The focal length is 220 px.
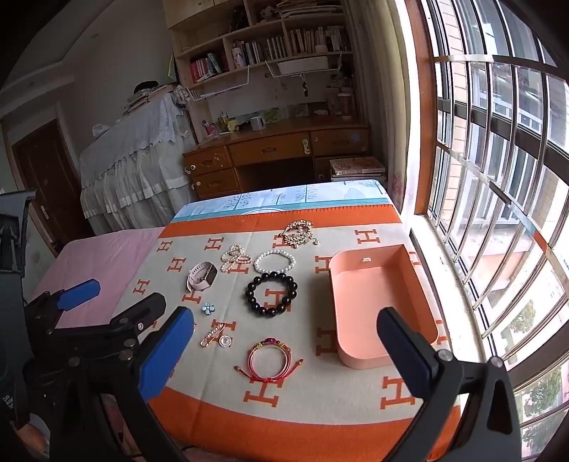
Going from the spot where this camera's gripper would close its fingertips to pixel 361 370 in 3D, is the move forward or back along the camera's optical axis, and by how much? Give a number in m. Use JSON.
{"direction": "forward", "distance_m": 0.105}

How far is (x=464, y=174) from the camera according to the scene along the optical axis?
561 millimetres

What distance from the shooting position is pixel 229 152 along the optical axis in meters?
1.23

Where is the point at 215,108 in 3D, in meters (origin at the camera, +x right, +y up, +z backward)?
(-0.575, 1.130, -1.475)

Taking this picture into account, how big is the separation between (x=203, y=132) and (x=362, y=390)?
178.7cm

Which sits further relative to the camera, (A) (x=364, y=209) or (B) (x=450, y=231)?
(B) (x=450, y=231)

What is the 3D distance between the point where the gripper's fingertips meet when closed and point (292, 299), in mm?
223

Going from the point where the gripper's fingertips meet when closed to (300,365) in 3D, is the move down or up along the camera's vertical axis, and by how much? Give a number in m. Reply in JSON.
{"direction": "down", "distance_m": 0.124}

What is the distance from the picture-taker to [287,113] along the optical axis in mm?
1475

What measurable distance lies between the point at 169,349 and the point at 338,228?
0.42 metres

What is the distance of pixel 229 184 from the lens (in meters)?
1.37

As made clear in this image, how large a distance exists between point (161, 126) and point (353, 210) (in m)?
1.45

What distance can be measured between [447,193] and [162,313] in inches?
41.26

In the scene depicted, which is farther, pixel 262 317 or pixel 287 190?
pixel 287 190

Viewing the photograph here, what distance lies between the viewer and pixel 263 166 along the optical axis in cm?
141.5

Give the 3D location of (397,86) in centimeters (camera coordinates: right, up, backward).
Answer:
(37.7, 53.3, -51.1)

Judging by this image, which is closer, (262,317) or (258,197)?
(262,317)

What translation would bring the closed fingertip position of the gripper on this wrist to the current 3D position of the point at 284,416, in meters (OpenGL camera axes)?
(-0.002, -0.175, -0.077)

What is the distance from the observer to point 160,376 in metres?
0.07

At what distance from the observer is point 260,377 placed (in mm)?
249

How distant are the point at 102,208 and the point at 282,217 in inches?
79.21

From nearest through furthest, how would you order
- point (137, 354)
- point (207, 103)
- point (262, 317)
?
1. point (137, 354)
2. point (262, 317)
3. point (207, 103)

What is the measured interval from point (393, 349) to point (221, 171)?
1.42 metres

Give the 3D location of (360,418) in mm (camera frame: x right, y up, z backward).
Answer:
(89, -206, -185)

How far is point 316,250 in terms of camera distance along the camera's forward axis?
42.3 cm

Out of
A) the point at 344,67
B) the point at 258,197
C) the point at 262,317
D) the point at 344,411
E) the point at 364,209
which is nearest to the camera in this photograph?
the point at 344,411

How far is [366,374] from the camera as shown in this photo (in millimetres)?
229
